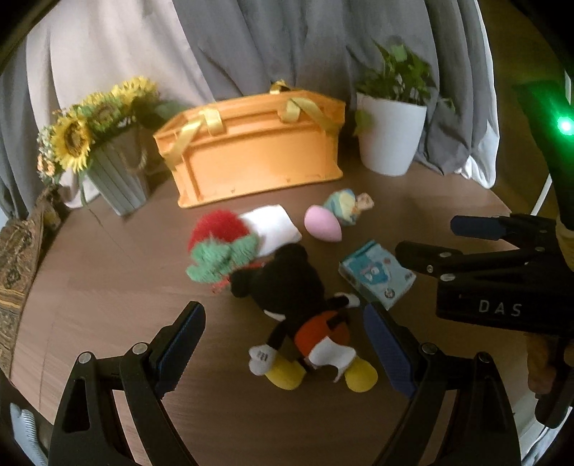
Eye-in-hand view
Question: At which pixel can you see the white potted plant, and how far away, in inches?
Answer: 391,136, 13 inches

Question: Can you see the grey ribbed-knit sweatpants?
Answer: No

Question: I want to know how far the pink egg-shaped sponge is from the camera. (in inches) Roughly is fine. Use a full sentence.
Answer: Measured from the camera, the pink egg-shaped sponge is 10 inches away.

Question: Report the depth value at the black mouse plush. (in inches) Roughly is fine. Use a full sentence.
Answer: Seen from the camera, the black mouse plush lies at a depth of 7 inches.

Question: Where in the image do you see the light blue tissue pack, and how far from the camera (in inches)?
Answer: 377,273, 8 inches

